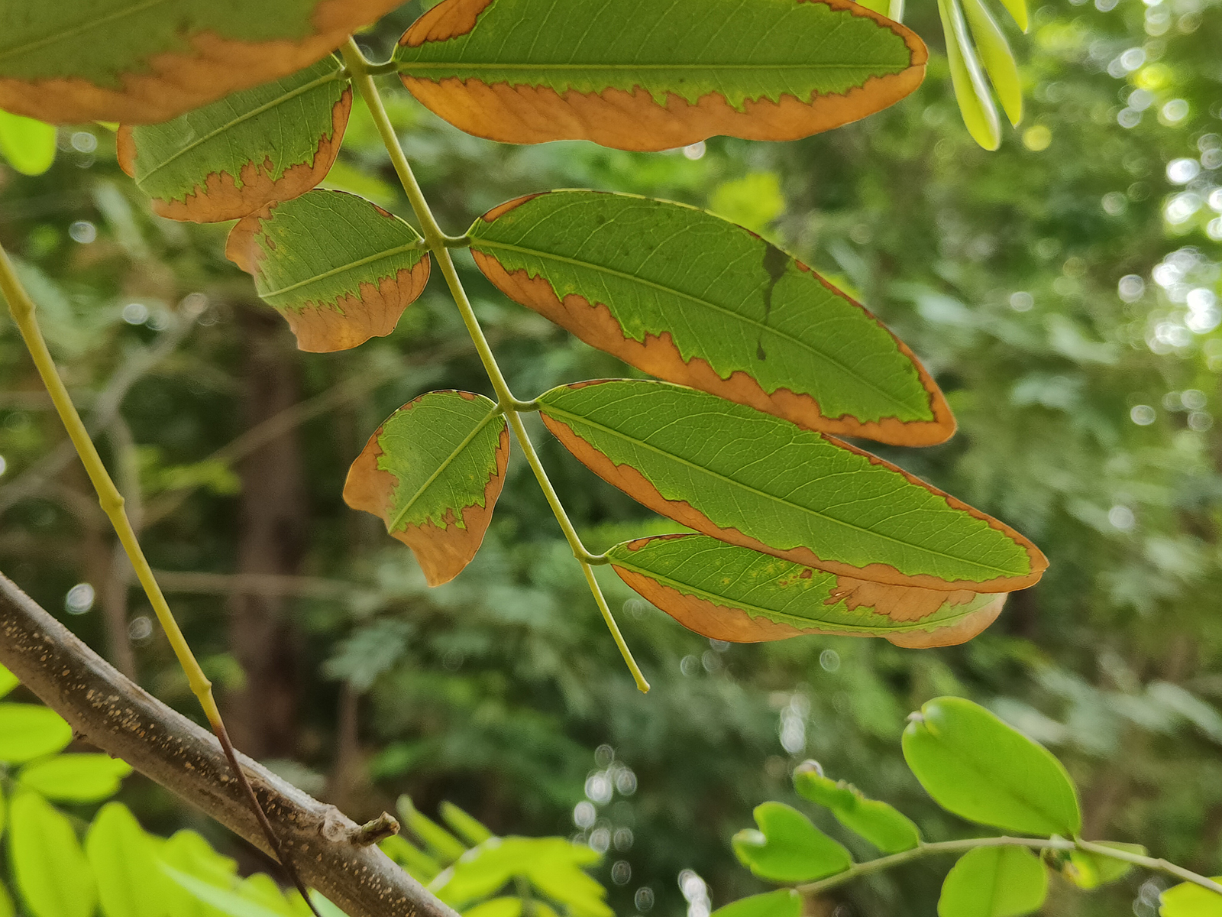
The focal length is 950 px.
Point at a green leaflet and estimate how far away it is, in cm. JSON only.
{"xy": [783, 489], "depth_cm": 10.6}
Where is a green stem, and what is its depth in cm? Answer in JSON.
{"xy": [474, 332], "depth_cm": 12.1}
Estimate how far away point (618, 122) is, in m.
0.095
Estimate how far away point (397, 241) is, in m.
0.115
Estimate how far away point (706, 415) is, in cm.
10.9
